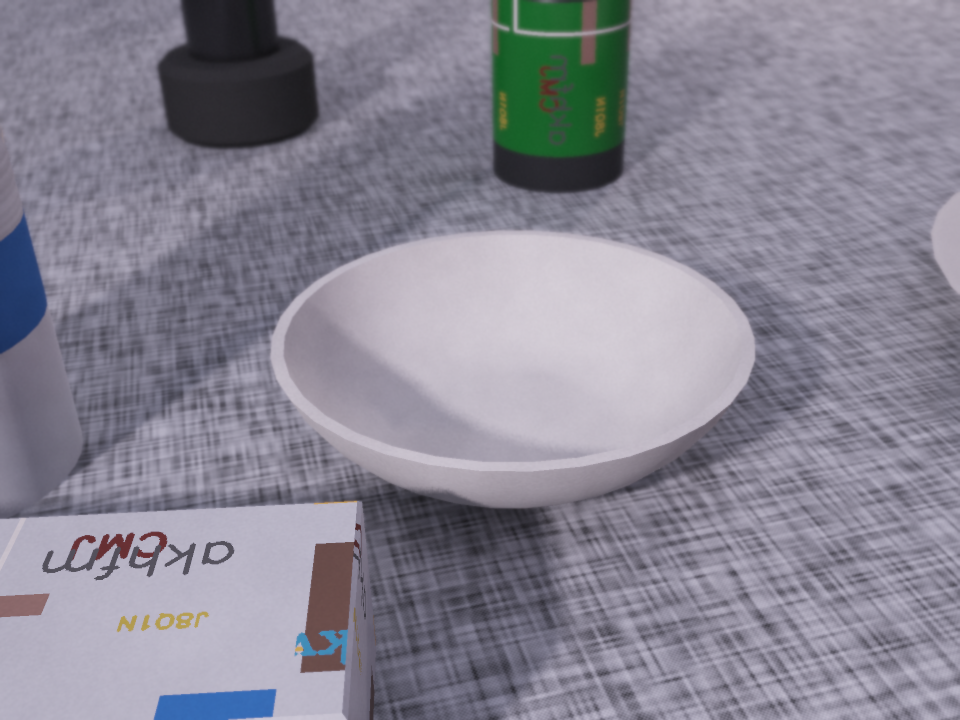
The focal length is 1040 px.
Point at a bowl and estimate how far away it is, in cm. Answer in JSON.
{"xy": [512, 364], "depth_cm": 29.1}
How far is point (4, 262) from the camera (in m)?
0.227
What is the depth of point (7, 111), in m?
0.515
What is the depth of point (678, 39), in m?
0.608
